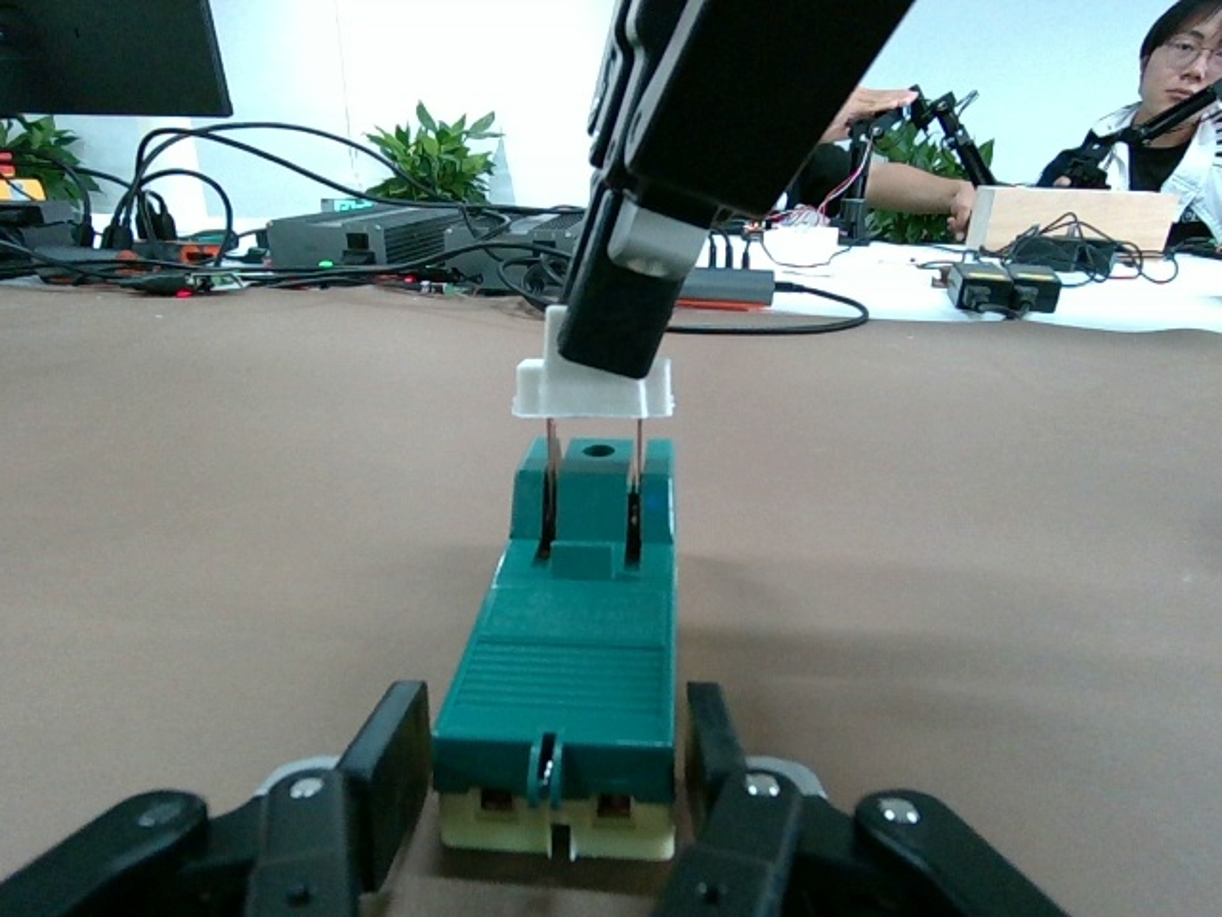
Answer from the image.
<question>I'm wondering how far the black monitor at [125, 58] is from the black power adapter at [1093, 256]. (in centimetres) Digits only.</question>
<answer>113.8</answer>
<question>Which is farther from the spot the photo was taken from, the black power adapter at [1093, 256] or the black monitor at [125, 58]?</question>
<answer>black power adapter</answer>
